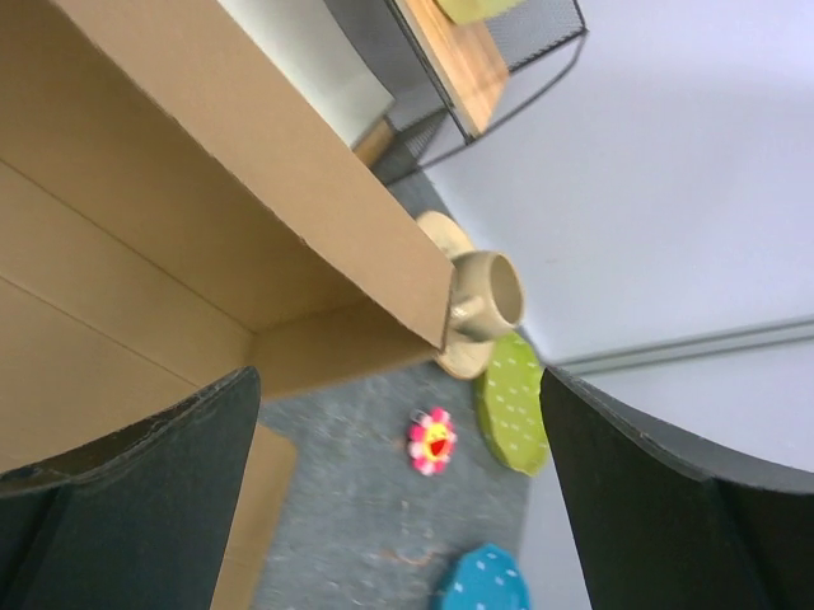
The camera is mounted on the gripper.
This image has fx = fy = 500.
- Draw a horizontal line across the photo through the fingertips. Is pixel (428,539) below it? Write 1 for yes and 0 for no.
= 1
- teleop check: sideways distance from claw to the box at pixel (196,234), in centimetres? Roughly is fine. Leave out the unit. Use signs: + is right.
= -12
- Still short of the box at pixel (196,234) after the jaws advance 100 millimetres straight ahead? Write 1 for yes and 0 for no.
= 1
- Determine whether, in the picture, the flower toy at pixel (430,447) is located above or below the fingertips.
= below
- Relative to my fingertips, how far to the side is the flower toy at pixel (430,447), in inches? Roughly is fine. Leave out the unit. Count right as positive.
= +1
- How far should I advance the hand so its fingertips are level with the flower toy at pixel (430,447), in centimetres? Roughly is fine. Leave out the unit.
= 14
